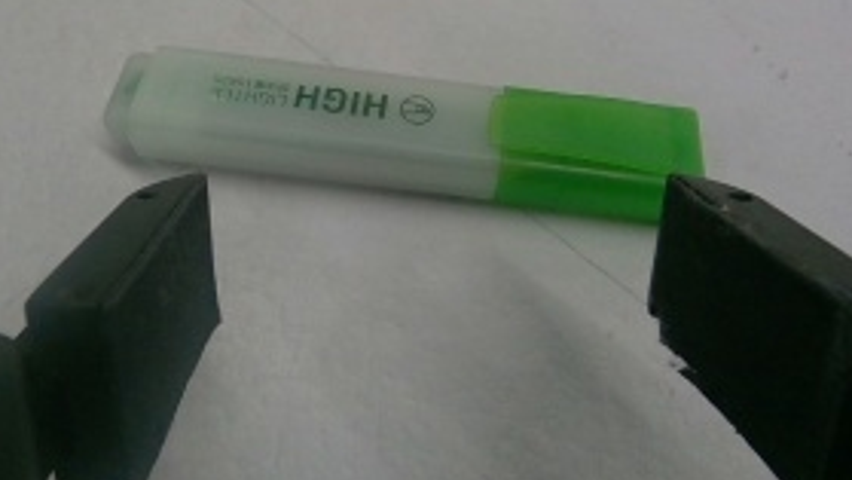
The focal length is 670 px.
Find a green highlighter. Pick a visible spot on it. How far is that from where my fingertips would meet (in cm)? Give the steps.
Where the fingertips would meet: at (427, 218), depth ≈ 11.2 cm
Green highlighter: at (401, 136), depth ≈ 13.2 cm
Forward = object depth − fingertip depth = 13.2 − 11.2 = 2.0 cm
Right of the fingertips ≈ -0.3 cm
Down from the fingertips ≈ -1.5 cm
Straight-line distance = √(forward² + right² + down²) = √(2.0² + (-0.3)² + (-1.5)²) = 2.5 cm
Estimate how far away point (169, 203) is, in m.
0.086
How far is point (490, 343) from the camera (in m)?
0.125
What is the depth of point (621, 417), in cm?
11.9
